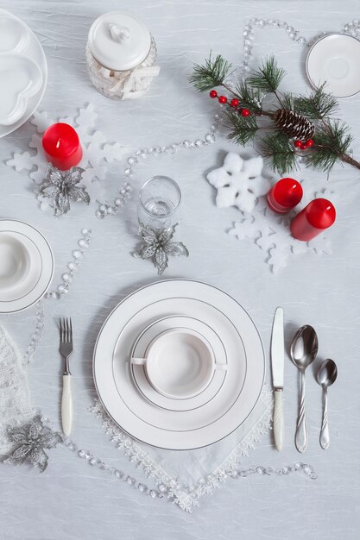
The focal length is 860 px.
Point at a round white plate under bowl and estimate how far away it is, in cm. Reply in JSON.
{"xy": [155, 416], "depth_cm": 129.7}
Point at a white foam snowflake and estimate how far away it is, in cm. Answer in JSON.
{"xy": [90, 152], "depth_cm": 138.3}
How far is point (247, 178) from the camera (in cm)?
139.0
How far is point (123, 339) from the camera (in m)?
1.31
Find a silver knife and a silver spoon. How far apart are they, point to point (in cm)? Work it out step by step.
Silver knife: at (278, 374), depth: about 133.1 cm
Silver spoon: at (302, 361), depth: about 133.9 cm
Gap in the image plane: about 4.3 cm
Depth gap = 133.9 - 133.1 = 0.8 cm
Straight-line distance = sqrt(gap in the image plane^2 + depth gap^2) = sqrt(4.3^2 + 0.8^2) = 4.4 cm
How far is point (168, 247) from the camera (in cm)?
134.5
